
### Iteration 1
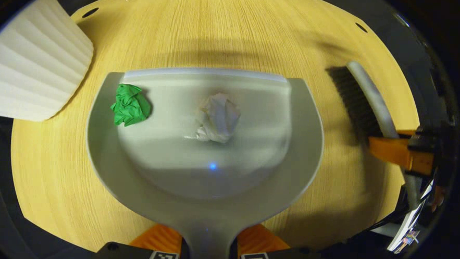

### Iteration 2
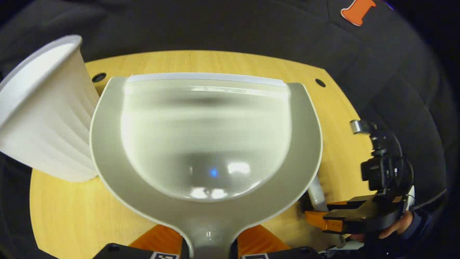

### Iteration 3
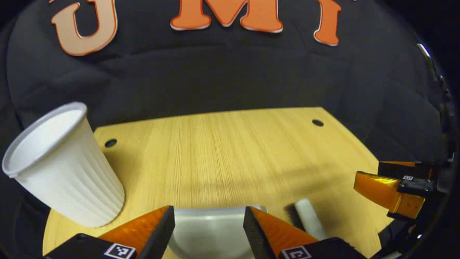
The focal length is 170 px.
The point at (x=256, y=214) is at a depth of 11.7 cm.
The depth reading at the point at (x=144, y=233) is 7.7 cm.
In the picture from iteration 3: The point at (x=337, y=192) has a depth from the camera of 28.2 cm.
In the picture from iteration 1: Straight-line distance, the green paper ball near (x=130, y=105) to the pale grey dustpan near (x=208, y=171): 9.8 cm.
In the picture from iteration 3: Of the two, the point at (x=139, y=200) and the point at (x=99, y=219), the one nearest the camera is the point at (x=99, y=219).
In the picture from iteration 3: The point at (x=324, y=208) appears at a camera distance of 25.3 cm.
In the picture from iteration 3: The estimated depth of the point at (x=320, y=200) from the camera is 27.0 cm.
